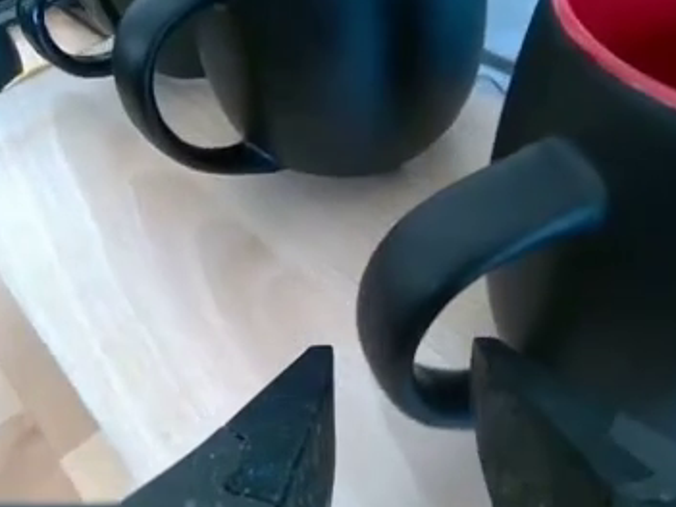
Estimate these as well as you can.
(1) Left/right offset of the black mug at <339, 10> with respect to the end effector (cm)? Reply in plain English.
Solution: 1.0 cm left, more or less.
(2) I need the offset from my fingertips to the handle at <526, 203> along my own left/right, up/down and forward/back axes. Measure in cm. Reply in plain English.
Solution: 2.0 cm right, 3.1 cm up and 0.3 cm forward to reach the handle at <526, 203>.
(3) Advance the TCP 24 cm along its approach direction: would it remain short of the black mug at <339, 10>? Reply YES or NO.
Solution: NO.
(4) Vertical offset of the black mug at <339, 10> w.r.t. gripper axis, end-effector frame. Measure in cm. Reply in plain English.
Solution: Looks like 6.2 cm up.
